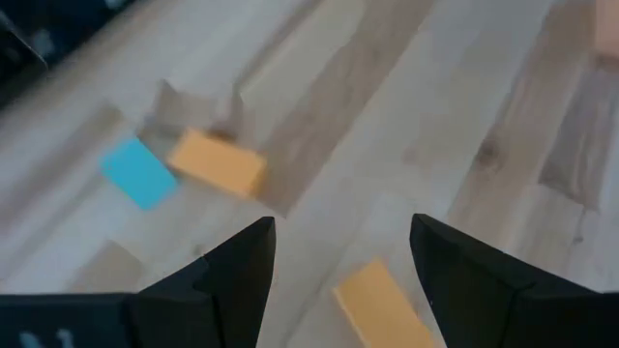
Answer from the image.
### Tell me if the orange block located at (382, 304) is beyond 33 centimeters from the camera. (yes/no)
No

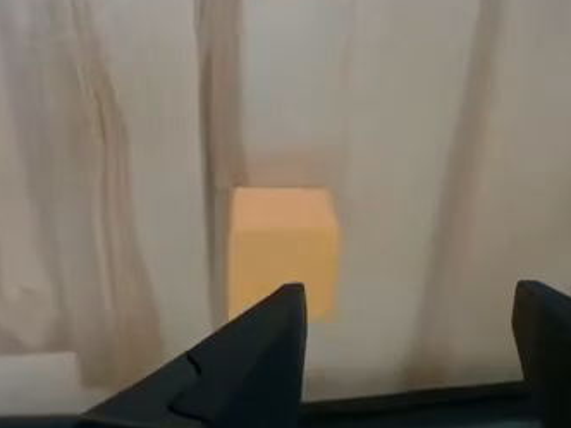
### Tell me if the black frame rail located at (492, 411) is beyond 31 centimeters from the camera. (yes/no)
No

